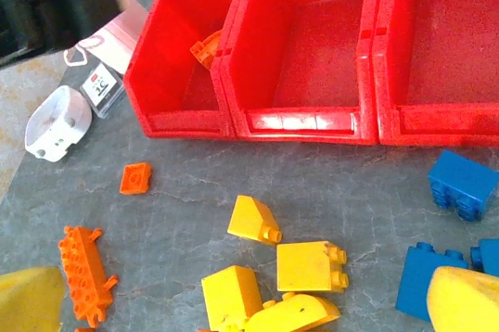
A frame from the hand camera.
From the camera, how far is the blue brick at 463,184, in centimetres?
The camera is 20.4 centimetres from the blue brick at 463,184.

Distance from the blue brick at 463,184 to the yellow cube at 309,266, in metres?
roughly 0.109 metres

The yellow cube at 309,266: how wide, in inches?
Something like 1.2 inches.

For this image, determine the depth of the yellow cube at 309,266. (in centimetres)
About 24.7 centimetres from the camera.

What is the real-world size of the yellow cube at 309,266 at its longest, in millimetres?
45 millimetres, roughly.

